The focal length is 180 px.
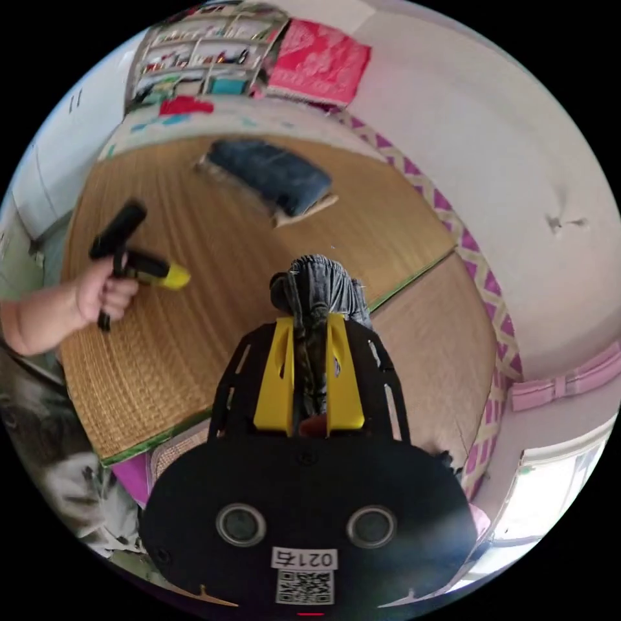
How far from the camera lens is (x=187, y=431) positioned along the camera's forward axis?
0.758ft

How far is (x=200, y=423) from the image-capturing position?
0.803 feet

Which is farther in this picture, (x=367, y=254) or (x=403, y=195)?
(x=403, y=195)

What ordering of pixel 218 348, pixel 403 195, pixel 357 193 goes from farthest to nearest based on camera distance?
pixel 403 195, pixel 357 193, pixel 218 348

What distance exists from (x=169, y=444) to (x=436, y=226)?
65.04 inches

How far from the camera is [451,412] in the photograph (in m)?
0.53

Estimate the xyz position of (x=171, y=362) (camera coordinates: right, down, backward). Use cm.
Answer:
(-24.5, 8.2, -25.8)

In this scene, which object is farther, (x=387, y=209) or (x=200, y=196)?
(x=387, y=209)

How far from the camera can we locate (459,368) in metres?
0.64

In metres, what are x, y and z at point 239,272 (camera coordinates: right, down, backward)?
(-0.153, -0.090, -0.358)

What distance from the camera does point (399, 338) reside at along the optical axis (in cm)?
50.0

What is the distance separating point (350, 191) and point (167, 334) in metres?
0.80

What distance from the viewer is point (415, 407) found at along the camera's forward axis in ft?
1.48

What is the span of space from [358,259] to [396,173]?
129.4cm

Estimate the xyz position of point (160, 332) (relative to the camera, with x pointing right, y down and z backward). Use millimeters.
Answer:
(-273, 30, -262)

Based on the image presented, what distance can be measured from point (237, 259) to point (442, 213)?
5.251ft

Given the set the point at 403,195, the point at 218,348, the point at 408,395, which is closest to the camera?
the point at 218,348

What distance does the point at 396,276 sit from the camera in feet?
1.92

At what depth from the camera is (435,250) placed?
0.86 meters

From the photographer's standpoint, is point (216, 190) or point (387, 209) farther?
point (387, 209)

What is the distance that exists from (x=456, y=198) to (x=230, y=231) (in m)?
1.63

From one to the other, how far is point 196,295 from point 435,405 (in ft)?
2.45

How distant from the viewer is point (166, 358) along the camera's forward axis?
255 mm
